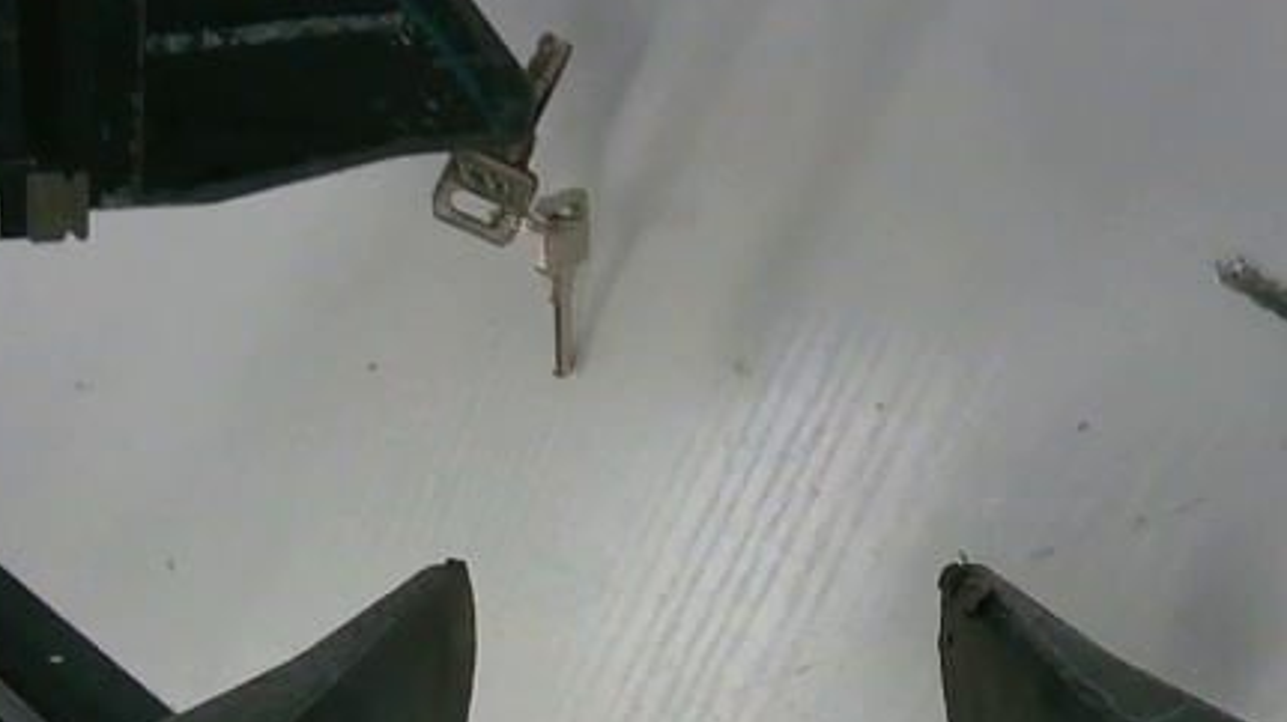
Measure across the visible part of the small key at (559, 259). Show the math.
True size ≈ 4.1 cm
Edges: (559, 192), (559, 377)
Size in the image = 377 - 192 = 185 px
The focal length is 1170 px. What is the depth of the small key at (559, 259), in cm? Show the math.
Distance from the camera = focal length × true size / size in the image = 1170 × 4.1 / 185 = 25.9 cm
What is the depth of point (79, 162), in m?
0.147
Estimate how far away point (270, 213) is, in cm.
29.4
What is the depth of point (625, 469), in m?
0.255
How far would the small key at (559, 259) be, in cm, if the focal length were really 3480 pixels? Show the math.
Distance from the camera = focal length × true size / size in the image = 3480 × 4.1 / 185 = 77.1 cm
